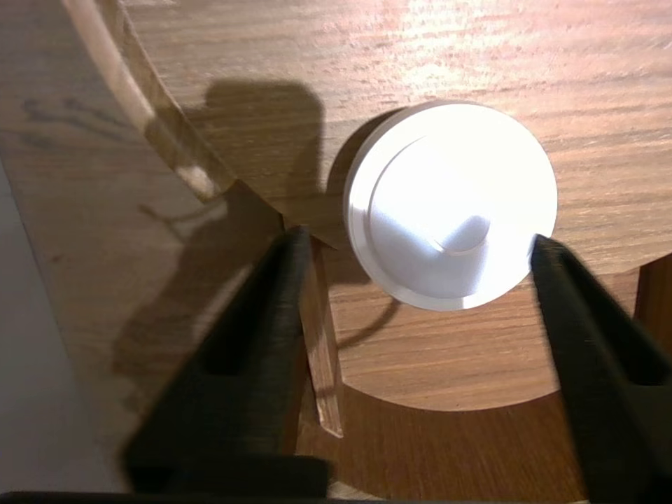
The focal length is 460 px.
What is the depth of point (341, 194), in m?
0.21
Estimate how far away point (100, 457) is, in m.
0.97
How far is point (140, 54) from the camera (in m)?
0.18
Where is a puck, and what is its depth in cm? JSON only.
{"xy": [449, 204], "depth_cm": 15.2}
